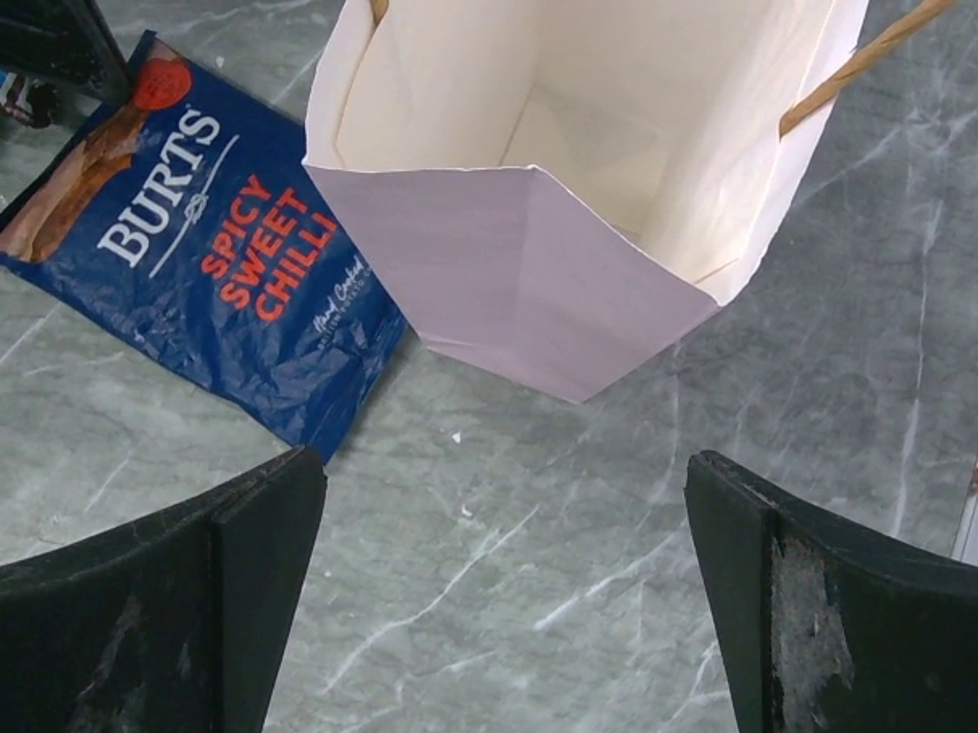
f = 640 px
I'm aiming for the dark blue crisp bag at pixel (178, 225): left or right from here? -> Left
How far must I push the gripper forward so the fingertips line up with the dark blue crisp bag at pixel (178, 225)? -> 15.9 centimeters
